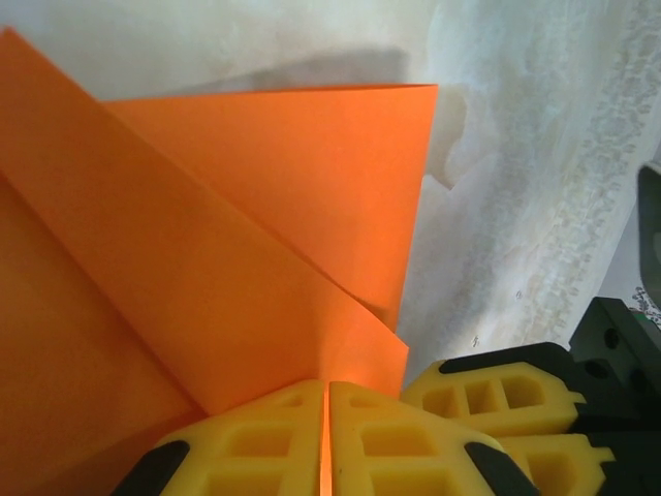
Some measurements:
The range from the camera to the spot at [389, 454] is 2.9 inches.
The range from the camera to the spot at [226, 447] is 2.6 inches.
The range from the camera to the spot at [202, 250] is 2.5 inches.
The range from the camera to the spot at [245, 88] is 2.5 inches.
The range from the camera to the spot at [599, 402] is 3.7 inches.
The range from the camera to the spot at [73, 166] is 1.9 inches.
